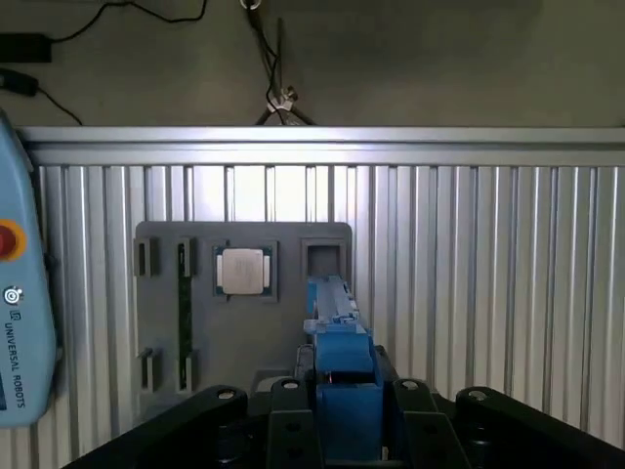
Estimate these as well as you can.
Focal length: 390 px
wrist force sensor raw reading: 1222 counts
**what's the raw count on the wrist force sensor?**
The wrist force sensor reads 1222 counts.

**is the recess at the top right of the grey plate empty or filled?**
Looks empty

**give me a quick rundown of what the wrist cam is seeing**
A grey fixture plate sits on a ribbed metal table, holding a square chip with a silver lid and a thin green board standing in slots. Blue and black gripper parts reach in from the bottom edge, and a light blue Universal Robots pendant with a red button is at the left. Behind the table there's a plain floor with some black cables and a small stand.

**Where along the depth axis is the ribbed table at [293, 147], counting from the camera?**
Roughly 37.1 cm.

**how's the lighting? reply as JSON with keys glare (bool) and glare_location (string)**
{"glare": true, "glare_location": "ribbed metal table, just above the grey plate"}

